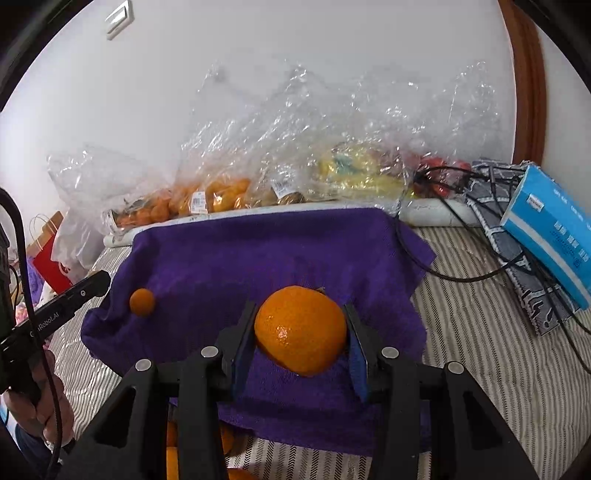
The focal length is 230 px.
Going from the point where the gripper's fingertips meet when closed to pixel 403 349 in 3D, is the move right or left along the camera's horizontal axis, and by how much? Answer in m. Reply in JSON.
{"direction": "right", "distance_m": 0.059}

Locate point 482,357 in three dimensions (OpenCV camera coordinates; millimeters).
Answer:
(143, 84, 121)

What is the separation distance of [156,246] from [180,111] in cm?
25.1

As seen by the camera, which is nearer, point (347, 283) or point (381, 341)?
point (381, 341)

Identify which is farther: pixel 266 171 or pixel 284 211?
pixel 266 171

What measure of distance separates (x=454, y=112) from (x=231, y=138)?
352mm

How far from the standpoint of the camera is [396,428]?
4.2cm

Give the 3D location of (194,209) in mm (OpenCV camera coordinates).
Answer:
(-182, -71, 360)

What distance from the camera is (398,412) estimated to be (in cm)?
4.8

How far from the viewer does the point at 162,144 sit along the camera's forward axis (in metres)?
0.34

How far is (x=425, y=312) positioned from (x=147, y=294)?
0.923 ft

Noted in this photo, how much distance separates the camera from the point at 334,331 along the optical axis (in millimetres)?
93

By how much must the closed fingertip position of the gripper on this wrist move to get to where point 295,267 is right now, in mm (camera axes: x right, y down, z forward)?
(-5, -20, 101)

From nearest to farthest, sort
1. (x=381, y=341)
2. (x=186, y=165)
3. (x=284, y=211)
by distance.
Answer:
(x=381, y=341)
(x=284, y=211)
(x=186, y=165)

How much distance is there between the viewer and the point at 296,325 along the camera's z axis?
0.296 feet

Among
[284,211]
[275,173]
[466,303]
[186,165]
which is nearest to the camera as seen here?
[466,303]

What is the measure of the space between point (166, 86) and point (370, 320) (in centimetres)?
49.5

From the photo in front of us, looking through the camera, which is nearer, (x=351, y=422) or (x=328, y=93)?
(x=351, y=422)

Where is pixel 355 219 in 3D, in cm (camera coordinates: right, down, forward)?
(5.6, -3.3, 22.6)

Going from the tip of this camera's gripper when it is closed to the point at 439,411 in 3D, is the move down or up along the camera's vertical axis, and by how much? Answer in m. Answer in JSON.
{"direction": "down", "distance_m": 0.018}

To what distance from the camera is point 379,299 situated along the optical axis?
0.513 feet

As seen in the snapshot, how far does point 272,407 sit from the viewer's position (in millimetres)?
130

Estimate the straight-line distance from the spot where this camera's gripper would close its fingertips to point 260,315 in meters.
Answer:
0.04

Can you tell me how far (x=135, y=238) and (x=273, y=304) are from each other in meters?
0.32

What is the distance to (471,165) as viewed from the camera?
231mm

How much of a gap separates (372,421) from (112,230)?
0.50 m

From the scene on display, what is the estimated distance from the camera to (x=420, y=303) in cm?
17.5
